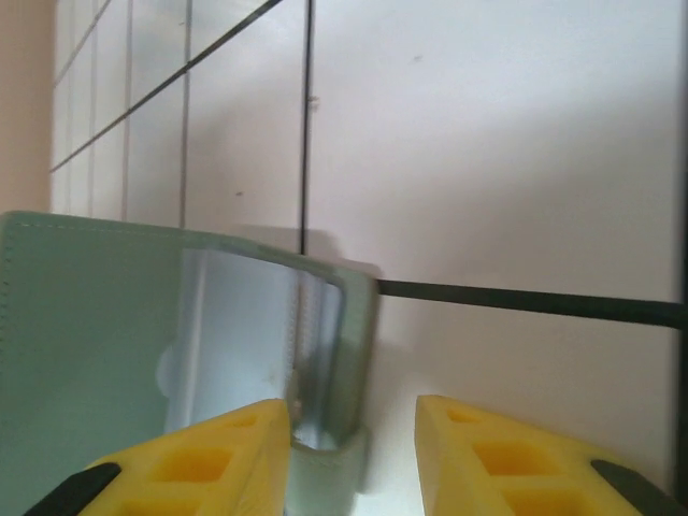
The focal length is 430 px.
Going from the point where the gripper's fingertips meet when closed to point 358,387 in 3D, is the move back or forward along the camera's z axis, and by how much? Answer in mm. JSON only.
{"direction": "forward", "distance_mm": 22}

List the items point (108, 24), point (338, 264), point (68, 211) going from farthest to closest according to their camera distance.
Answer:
1. point (68, 211)
2. point (108, 24)
3. point (338, 264)

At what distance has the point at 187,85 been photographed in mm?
210

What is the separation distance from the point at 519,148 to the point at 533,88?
0.039 ft

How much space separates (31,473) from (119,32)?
0.985 ft

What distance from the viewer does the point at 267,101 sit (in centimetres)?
15.5

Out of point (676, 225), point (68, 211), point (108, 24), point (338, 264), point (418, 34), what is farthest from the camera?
point (68, 211)

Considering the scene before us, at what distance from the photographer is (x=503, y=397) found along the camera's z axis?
0.286 ft

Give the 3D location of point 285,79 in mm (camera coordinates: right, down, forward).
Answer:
(-20, -64, 147)

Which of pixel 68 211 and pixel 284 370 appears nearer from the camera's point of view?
pixel 284 370

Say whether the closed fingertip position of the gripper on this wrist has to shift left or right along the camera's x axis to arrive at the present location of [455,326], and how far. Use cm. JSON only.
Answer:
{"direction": "right", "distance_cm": 2.3}

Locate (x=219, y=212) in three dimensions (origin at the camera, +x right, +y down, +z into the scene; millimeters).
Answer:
(-53, -21, 181)

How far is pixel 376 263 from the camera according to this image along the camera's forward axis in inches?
4.49

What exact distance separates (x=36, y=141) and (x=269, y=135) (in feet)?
1.746

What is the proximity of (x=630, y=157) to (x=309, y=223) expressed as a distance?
0.289 ft

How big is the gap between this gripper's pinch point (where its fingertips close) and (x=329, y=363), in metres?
0.029

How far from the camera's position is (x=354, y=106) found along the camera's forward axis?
12.1cm

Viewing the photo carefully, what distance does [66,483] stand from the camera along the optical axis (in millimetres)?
59

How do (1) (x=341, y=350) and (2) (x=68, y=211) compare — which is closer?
(1) (x=341, y=350)

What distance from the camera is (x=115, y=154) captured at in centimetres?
30.4

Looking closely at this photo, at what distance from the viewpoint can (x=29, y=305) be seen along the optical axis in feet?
0.365

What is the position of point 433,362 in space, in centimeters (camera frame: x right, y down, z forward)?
(2.1, 2.4, 10.0)

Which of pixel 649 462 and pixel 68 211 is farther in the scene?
pixel 68 211

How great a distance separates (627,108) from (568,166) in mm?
13

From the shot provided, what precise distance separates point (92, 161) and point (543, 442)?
392 millimetres

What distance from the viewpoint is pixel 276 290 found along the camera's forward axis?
0.129 meters

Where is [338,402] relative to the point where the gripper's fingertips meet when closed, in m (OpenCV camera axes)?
(-0.004, 0.005, 0.025)
